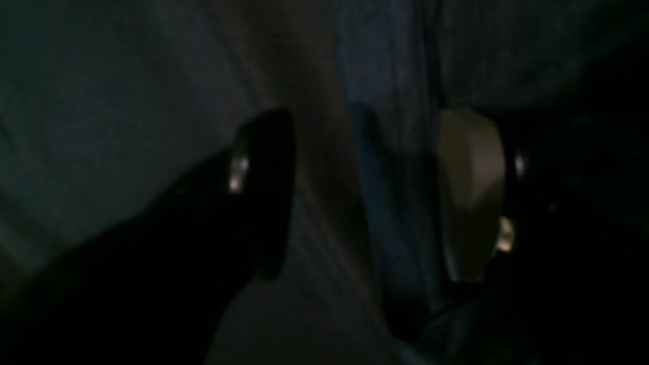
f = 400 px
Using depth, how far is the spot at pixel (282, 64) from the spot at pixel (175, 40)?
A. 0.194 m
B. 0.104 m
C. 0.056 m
C. 0.056 m
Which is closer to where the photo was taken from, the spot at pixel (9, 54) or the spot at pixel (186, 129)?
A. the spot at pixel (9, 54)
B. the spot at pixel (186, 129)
B. the spot at pixel (186, 129)
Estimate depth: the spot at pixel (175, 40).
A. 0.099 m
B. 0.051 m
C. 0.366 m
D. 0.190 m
D. 0.190 m
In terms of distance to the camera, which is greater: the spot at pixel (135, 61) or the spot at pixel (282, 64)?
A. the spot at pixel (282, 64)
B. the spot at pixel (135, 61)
B. the spot at pixel (135, 61)
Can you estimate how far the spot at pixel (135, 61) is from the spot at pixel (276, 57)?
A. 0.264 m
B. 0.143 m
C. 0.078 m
C. 0.078 m
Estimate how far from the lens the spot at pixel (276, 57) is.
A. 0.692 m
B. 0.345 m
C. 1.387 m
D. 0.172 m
D. 0.172 m
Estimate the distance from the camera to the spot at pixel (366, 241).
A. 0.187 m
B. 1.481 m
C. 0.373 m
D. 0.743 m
A. 0.187 m
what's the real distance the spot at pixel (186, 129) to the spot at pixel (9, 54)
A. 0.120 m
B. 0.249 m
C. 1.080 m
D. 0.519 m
A. 0.120 m
